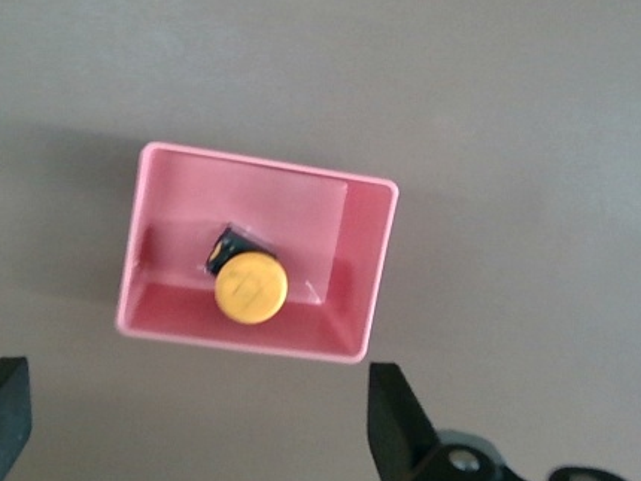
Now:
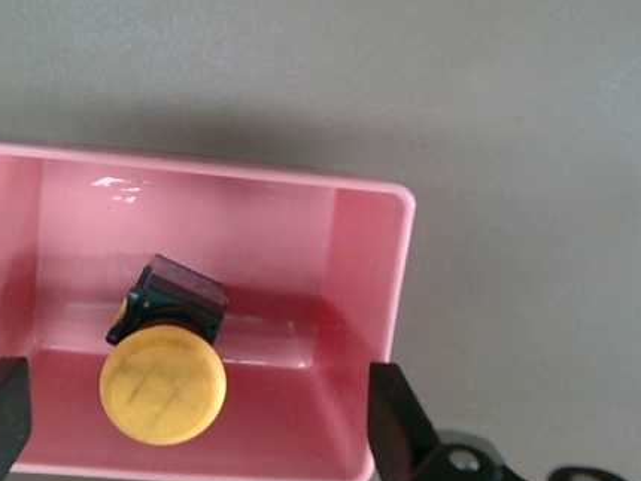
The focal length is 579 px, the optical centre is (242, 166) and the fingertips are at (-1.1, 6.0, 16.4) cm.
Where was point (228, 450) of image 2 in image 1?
[278, 337]
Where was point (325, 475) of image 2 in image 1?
[336, 351]
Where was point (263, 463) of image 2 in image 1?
[299, 345]
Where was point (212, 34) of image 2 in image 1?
[275, 83]
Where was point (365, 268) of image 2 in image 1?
[364, 235]
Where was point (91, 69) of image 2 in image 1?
[197, 100]
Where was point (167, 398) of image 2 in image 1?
[255, 293]
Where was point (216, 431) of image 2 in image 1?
[273, 323]
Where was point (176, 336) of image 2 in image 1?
[262, 257]
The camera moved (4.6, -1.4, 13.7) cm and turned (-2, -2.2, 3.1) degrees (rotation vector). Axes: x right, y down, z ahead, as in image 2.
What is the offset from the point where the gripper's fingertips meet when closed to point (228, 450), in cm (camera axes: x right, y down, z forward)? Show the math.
In image 1: (278, 337)
Lens distortion: small
Corrected for the turn = (278, 337) rotated by (2, 2.2, -3.1) degrees = (309, 313)
Disparity in y = 313 - 450 = -137 px
Pixels from centre = 313 - 166 = 147 px
Depth = (focal length * move down - pixels from centre * move ahead) / disparity = (579 * (-1.4) - 147 * 13.7) / (-137) = (-810.6 - 2013.9) / (-137) = -2824.5 / (-137) = 20.6 cm
Right of the camera = (x - centre x) * depth / focal length = (228 - 242) * 20.6 / 579 = -0.5 cm
Down from the camera = (y - centre y) * depth / focal length = (450 - 166) * 20.6 / 579 = 10.1 cm
From the fingertips = (right, down, depth) - fingertips = (-0.5, 10.1, 20.6) - (-1.1, 6.0, 16.4) = (0.6, 4.1, 4.2) cm
Between the fingers? no
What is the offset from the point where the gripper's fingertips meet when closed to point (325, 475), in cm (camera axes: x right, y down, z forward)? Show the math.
In image 1: (336, 351)
Lens distortion: small
Corrected for the turn = (336, 351) rotated by (2, 2.2, -3.1) degrees = (367, 324)
Disparity in y = 324 - 475 = -151 px
Pixels from centre = 324 - 166 = 158 px
Depth = (focal length * move down - pixels from centre * move ahead) / disparity = (579 * (-1.4) - 158 * 13.7) / (-151) = (-810.6 - 2164.6) / (-151) = -2975.2 / (-151) = 19.7 cm
Right of the camera ≈ 2.9 cm
Down from the camera ≈ 10.7 cm
From the fingertips = (right, down, depth) - fingertips = (2.9, 10.7, 19.7) - (-1.1, 6.0, 16.4) = (4.0, 4.7, 3.3) cm
Between the fingers? no
